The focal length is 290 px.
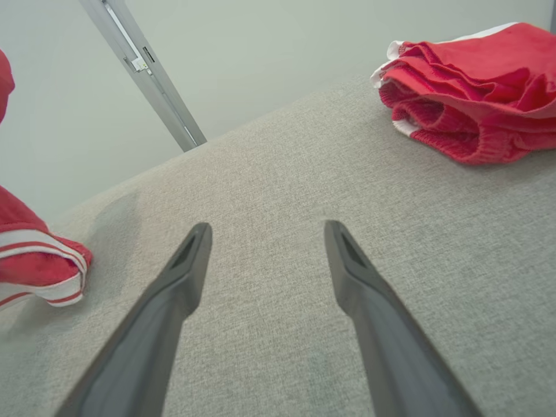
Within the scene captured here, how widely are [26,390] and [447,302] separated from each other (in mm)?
294

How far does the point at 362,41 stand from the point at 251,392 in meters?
0.75

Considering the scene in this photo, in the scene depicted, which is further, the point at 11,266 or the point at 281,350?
the point at 11,266

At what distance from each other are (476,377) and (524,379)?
17mm

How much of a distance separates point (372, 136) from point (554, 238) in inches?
5.84

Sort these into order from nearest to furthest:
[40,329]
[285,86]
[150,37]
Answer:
[40,329], [150,37], [285,86]

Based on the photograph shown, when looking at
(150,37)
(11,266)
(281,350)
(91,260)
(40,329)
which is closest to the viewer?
(281,350)

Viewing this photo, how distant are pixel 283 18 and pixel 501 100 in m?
0.58

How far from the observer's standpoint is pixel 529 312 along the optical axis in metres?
0.13

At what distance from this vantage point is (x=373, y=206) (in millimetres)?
204

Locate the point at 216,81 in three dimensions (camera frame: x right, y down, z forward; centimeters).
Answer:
(-14.8, -30.3, 67.7)

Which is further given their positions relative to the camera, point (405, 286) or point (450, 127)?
point (450, 127)

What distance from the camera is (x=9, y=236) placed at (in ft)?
0.61

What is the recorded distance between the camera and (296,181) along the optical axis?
253mm

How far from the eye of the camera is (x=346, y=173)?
0.782 feet

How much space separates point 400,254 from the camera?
0.567 feet

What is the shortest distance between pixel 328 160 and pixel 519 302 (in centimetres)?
16.4

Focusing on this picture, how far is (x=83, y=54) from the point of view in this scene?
0.58 m

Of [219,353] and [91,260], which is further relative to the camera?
[91,260]

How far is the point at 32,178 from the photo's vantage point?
0.73m

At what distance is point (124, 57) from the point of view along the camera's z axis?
60.5cm

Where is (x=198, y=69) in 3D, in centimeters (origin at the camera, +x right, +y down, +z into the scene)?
(-18.4, -32.3, 65.3)

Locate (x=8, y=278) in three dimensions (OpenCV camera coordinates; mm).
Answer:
(-205, 54, 199)
